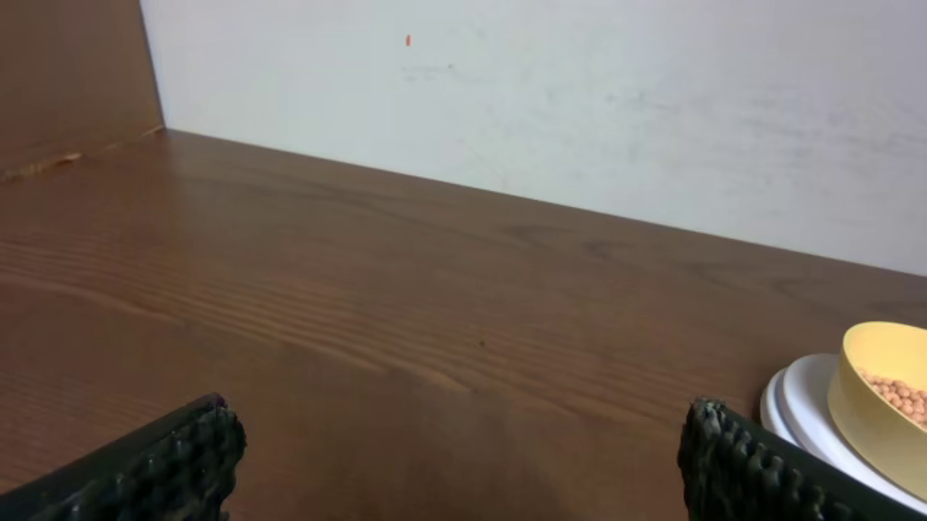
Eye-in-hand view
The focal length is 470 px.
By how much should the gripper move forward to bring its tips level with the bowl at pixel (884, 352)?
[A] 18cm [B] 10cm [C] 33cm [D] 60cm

[A] 18cm

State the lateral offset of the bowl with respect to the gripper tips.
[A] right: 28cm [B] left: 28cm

[A] right: 28cm

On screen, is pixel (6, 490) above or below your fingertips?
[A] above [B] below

[B] below

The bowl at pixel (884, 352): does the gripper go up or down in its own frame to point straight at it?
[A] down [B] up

[A] down

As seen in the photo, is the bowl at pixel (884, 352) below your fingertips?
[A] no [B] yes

[A] no

